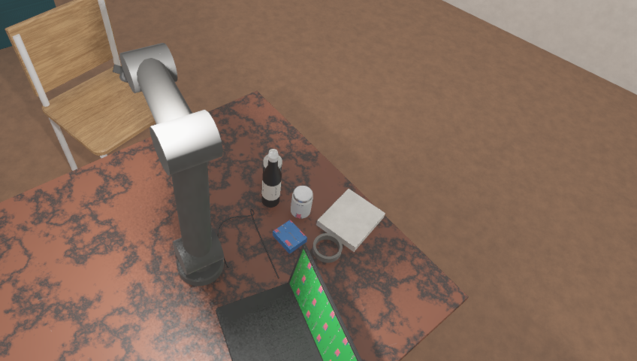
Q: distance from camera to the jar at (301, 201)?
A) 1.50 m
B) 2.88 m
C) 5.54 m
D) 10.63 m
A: A)
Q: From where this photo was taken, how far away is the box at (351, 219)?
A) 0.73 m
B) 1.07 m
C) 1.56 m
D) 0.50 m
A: C)
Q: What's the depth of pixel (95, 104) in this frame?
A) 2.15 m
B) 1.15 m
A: A)
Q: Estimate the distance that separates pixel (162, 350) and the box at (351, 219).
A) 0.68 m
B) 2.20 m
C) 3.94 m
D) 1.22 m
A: A)
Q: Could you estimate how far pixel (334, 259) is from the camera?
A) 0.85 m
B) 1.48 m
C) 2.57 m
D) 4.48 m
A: B)
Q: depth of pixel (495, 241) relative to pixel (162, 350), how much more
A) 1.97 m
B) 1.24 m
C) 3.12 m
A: B)
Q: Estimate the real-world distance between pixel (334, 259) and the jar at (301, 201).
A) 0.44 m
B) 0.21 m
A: B)
